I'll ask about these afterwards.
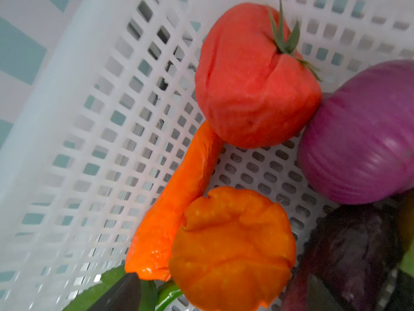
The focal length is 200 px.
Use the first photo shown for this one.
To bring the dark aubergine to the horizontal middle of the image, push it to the left.
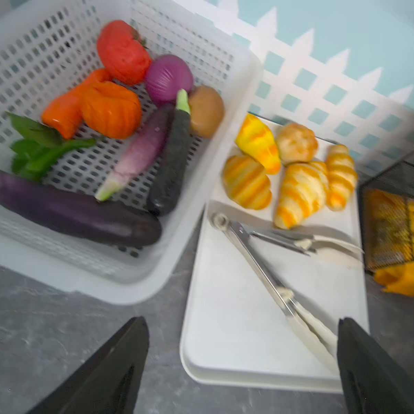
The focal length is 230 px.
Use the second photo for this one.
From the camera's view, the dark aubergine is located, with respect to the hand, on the left.
